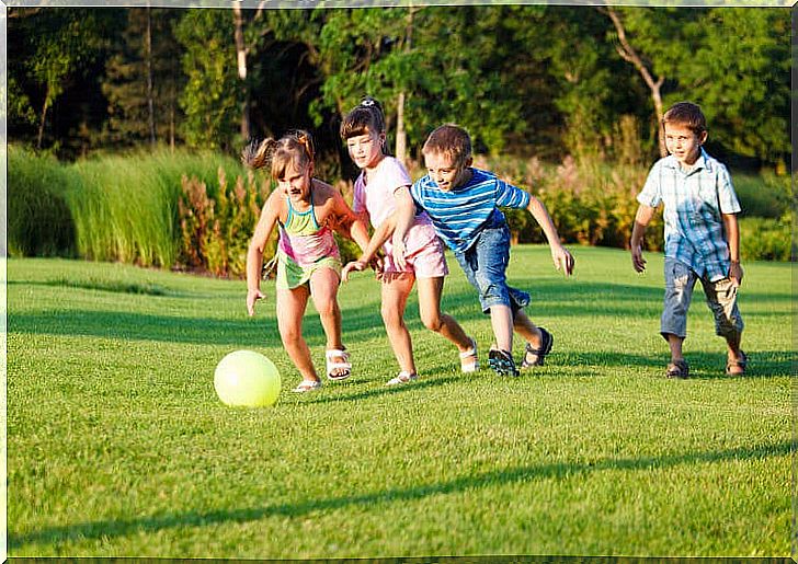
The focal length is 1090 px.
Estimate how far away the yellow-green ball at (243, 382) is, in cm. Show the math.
Edge pixels: (213, 380), (281, 380)
Actual size ≈ 31.6 cm
Size in pixels = 281 − 213 = 68 px
Depth = focal length × actual size / size in pixels = 1090 × 31.6 / 68 = 506.5 cm
